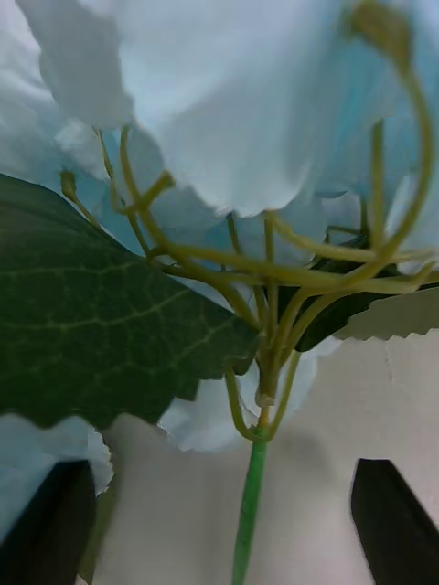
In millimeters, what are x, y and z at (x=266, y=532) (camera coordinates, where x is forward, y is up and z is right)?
(117, -79, 17)

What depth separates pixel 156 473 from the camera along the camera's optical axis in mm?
128

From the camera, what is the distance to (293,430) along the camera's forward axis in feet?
0.395

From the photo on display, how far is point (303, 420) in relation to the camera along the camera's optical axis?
0.120 m

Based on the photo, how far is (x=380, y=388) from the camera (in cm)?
11.7

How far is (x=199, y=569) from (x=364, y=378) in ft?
0.277

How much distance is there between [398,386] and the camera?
0.116 meters

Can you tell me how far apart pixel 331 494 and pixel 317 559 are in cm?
2.0

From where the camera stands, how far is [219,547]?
0.119 metres

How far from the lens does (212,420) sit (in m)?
0.125

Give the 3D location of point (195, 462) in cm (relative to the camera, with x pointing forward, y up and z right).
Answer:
(12.6, -5.9, -0.7)

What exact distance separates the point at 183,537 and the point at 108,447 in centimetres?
4.1

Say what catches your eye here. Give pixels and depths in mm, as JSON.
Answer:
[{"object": "thin stiff green stem", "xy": [249, 500], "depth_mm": 120}]

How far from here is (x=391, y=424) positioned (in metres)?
0.114

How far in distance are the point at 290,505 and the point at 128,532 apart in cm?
5.9
